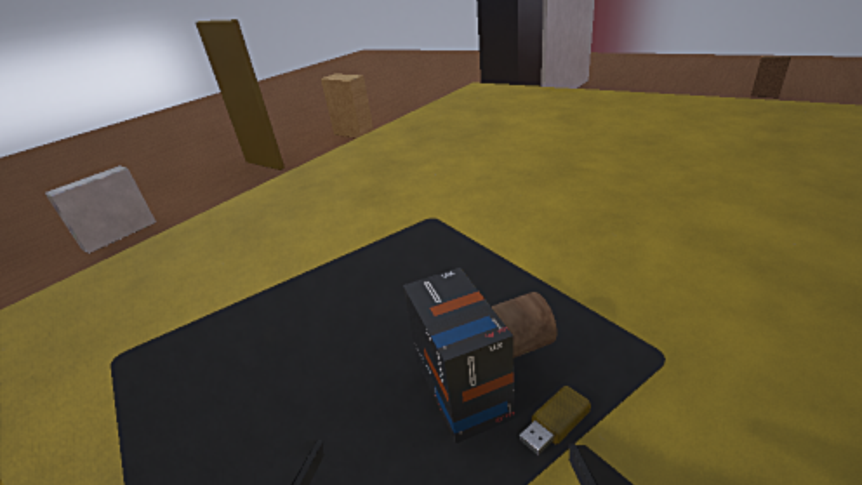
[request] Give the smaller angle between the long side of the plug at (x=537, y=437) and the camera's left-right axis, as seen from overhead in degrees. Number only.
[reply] 39
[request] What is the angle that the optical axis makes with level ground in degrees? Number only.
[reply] 32
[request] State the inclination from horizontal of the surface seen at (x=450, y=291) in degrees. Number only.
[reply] 0
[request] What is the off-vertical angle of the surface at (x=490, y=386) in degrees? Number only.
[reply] 0
